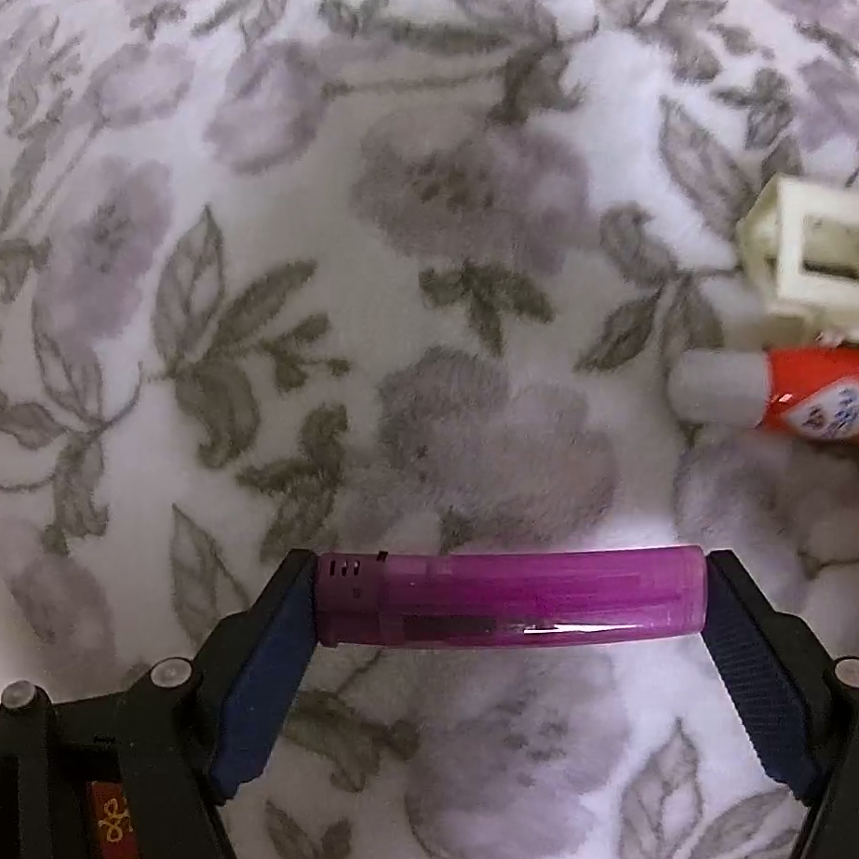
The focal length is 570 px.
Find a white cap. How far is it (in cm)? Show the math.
Pixel: (713, 387)
Opposite edges: (717, 424), (721, 350)
Apparent size = sqrt((721 - 717)^2 + (424 - 350)^2) = 74 px
Physical size: about 1.9 cm
Distance from the camera = focal length * physical size / apparent size = 570 * 1.9 / 74 = 14.6 cm
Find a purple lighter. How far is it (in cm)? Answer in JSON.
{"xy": [599, 593], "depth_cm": 10.2}
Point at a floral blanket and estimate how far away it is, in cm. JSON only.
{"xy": [320, 181], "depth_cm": 15.9}
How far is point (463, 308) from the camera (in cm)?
15.2
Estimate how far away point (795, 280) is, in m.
0.132
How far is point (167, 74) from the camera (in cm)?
17.0
